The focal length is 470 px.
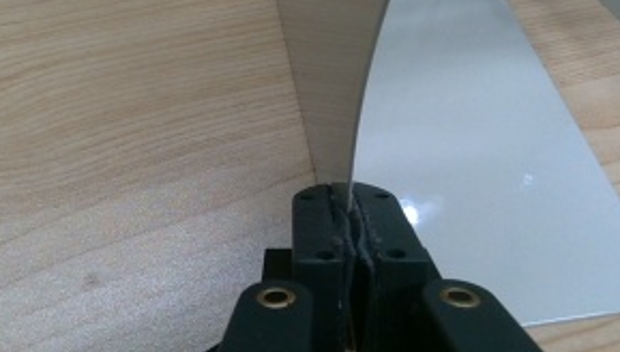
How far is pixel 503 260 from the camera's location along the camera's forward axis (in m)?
0.108

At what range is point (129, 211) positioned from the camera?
11.3 centimetres

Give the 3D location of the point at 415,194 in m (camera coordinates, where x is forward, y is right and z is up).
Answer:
(0.114, 0.025, -0.005)

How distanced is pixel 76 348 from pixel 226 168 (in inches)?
2.18

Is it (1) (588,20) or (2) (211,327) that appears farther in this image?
(1) (588,20)

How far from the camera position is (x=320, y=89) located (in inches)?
4.01

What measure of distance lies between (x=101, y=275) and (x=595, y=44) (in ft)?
0.600

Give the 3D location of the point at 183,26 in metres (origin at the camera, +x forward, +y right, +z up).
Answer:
(0.153, -0.042, 0.049)

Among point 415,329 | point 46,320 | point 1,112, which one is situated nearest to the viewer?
point 415,329

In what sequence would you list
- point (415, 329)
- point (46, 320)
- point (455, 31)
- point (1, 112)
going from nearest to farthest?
point (415, 329) < point (46, 320) < point (1, 112) < point (455, 31)

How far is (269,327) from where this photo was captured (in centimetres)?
6.2

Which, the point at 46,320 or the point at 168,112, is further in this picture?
the point at 168,112

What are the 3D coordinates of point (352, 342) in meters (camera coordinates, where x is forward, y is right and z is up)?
(0.085, 0.008, -0.031)

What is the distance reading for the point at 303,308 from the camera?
0.066m

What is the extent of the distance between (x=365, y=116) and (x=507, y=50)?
2.58 inches

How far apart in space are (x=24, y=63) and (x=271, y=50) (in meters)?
0.074

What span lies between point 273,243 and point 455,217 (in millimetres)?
44

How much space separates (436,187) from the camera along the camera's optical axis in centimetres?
11.6

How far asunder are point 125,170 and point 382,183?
66 mm

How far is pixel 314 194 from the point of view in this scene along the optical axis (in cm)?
9.7

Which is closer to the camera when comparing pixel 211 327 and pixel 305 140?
pixel 211 327

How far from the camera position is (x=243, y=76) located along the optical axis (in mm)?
144

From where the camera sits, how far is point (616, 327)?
11.3 centimetres
